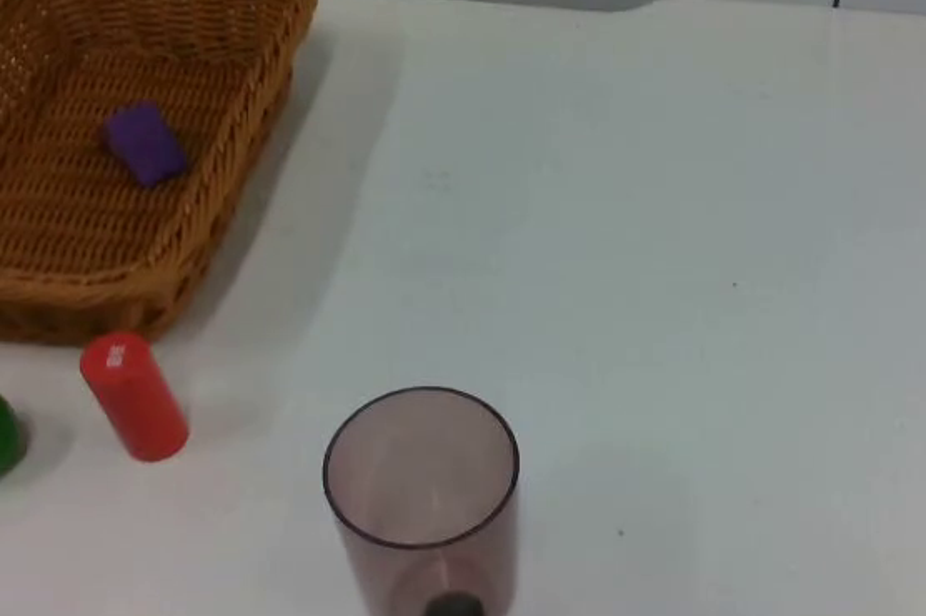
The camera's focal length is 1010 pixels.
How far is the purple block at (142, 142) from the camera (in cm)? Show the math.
Real size ≈ 4.3 cm
Edge pixels: (123, 110), (164, 179)
Size in pixels = √((164 − 123)² + (179 − 110)²) = 80 px
Distance from the camera = focal length × real size ÷ size in pixels = 1010 × 4.3 ÷ 80 = 54.3 cm
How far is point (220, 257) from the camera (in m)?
0.560
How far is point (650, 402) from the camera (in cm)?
49.3
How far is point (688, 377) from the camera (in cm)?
50.4
